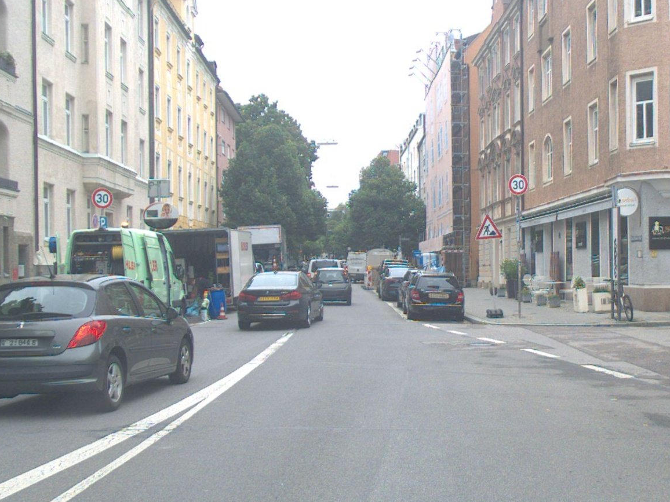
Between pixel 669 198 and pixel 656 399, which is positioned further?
pixel 669 198

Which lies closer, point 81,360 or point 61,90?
point 81,360

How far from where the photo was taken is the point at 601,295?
1096 inches

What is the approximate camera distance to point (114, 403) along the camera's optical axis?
34.5 ft

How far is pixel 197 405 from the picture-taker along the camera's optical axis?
11.0 metres

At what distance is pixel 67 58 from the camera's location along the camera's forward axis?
37.5 m

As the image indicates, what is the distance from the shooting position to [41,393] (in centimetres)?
999

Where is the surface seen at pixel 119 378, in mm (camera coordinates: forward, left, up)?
(10722, 2400, -1362)

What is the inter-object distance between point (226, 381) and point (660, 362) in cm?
707

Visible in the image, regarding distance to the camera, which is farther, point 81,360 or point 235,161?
point 235,161

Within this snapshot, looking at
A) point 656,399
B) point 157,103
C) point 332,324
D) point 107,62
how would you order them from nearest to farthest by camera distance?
point 656,399 < point 332,324 < point 107,62 < point 157,103

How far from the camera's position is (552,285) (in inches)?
1384

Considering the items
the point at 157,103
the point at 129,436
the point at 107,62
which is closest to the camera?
the point at 129,436

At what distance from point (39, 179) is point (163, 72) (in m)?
23.9

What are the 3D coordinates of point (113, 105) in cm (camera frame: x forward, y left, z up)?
(4210, 961, 607)

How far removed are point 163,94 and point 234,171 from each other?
716 inches

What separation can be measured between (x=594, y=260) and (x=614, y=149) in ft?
17.7

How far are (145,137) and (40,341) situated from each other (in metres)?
42.4

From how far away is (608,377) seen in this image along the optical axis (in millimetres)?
13466

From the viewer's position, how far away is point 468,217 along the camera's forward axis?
6542 centimetres

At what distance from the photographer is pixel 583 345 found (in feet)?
59.7

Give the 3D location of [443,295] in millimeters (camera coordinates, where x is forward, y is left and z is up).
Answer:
(28171, -3277, -1288)

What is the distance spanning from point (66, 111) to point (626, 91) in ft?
70.7
